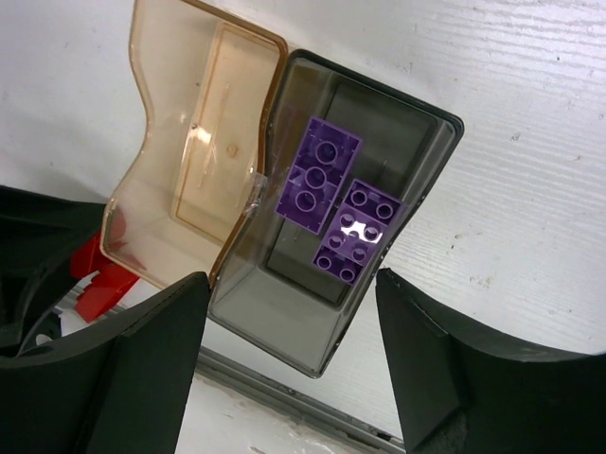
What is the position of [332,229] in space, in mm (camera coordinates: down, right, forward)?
(0, 17, 225)

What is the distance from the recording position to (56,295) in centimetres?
29.3

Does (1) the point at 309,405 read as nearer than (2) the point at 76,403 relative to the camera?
No

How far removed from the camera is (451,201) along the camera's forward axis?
220mm

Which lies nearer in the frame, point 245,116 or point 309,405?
point 245,116

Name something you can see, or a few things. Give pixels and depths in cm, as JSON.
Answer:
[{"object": "dark grey container", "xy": [445, 123], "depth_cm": 15.0}, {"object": "amber container", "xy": [189, 161], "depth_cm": 26.8}]

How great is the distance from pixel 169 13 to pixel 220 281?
146 mm

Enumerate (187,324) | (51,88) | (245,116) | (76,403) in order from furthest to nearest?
(51,88) > (245,116) > (187,324) > (76,403)

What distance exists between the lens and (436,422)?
0.08 metres

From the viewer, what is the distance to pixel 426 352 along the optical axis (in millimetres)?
87

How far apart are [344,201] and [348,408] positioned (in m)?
0.18

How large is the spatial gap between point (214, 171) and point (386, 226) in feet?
0.42

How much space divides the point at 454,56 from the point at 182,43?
15.3 centimetres

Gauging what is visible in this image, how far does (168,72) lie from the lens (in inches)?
8.47

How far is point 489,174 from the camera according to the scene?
0.683 ft

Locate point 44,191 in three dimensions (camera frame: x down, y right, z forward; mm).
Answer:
(-34, -230, 327)

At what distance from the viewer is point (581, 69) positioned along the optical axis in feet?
0.59

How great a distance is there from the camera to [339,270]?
0.775 feet
